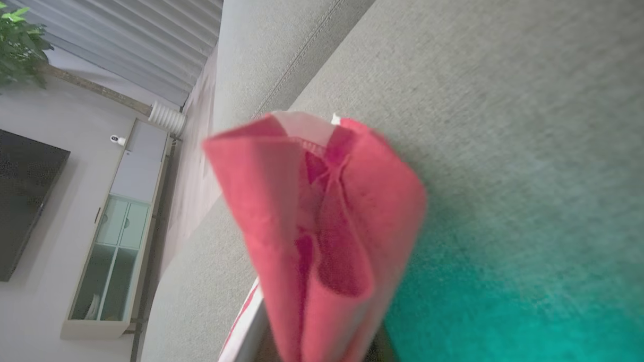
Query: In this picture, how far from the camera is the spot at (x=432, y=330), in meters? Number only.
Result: 0.082
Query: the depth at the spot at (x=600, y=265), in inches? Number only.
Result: 2.4
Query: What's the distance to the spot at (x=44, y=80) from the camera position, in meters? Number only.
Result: 2.520
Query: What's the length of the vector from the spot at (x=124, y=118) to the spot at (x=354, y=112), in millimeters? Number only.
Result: 3660
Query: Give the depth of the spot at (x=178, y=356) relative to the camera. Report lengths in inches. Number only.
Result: 9.7
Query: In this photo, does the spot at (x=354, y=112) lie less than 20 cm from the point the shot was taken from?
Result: Yes.
